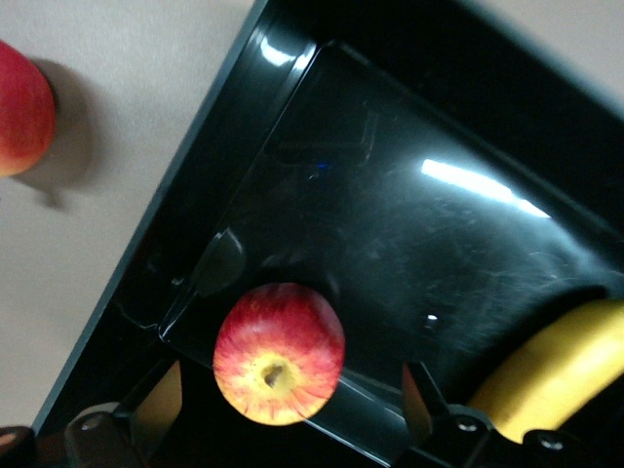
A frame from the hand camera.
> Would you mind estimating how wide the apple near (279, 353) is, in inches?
2.5 inches.
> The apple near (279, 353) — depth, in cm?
18.3 centimetres.
